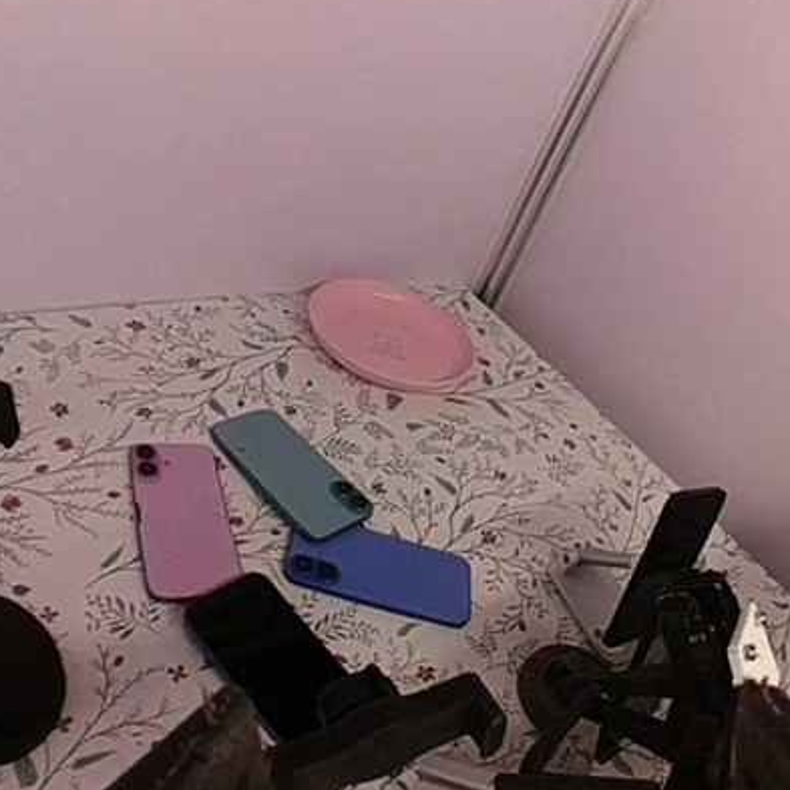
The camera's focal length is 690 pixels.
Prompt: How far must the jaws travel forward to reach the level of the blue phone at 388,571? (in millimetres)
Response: 334

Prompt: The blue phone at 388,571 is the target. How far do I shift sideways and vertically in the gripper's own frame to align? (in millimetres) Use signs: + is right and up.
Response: -84, -264

